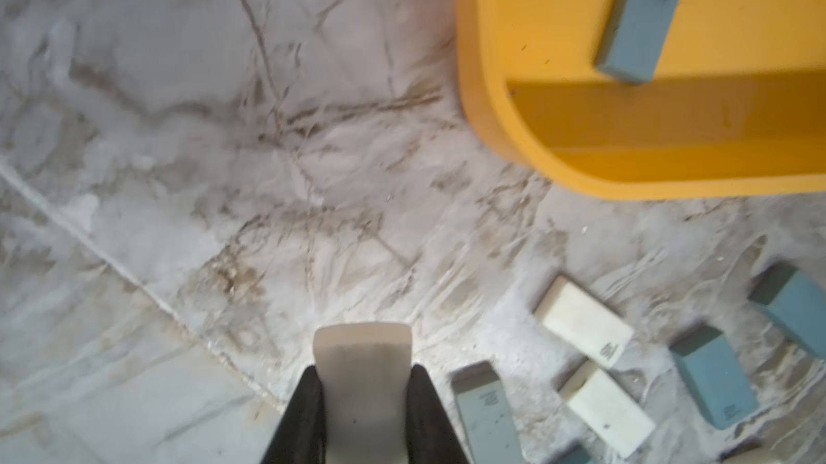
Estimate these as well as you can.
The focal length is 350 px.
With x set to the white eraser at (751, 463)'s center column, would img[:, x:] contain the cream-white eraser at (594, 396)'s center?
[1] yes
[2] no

[2]

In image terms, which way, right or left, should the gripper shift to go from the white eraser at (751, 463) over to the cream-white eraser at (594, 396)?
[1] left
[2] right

[1]

